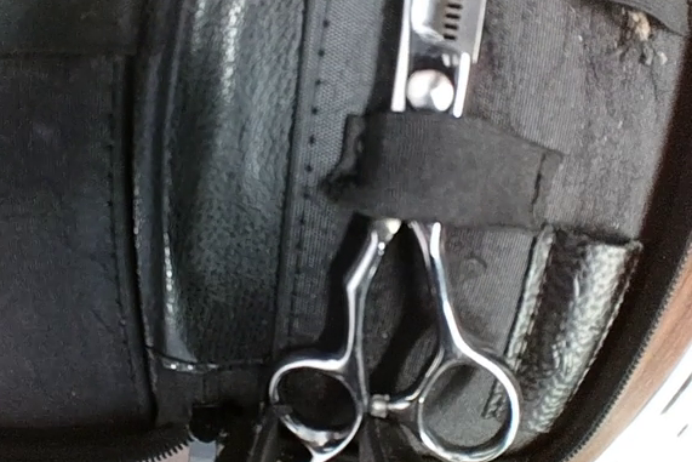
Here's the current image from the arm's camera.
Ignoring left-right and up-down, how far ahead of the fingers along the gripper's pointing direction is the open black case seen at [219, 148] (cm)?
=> 0.7cm
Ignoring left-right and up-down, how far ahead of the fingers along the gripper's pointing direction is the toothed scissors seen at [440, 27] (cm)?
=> 0.8cm
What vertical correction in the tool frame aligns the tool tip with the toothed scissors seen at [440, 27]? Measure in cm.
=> Up 8.9cm
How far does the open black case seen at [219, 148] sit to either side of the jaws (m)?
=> Left 0.018m
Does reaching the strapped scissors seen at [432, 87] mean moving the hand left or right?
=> Right
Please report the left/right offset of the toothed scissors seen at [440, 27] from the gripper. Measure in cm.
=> Right 2.1cm
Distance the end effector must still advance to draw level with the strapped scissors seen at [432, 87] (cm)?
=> 0.6cm
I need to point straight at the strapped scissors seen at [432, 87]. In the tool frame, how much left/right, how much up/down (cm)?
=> Right 1.9cm, up 7.8cm
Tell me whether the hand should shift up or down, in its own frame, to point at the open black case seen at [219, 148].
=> Up
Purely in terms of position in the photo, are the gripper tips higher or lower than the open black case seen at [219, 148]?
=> Lower
